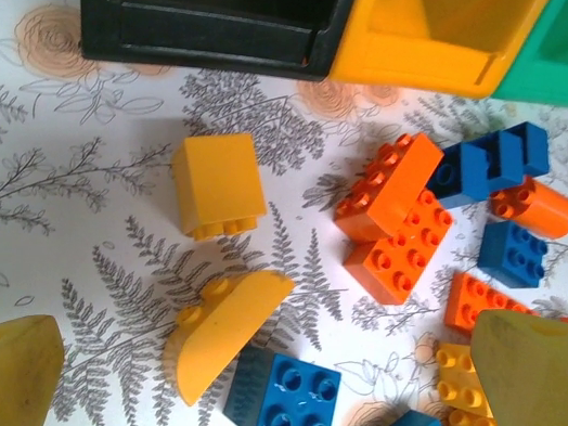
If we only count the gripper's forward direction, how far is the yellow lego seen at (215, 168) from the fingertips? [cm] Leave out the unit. 9.6
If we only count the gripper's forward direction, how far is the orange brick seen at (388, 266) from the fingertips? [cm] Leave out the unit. 10.4
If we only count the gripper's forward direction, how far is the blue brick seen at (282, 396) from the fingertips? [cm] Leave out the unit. 4.0
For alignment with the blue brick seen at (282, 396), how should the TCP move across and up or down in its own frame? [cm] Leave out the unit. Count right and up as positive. (0.7, -7.5)
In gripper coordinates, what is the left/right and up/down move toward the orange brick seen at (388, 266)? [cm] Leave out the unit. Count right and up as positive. (6.4, -6.2)
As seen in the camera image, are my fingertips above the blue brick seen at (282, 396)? yes
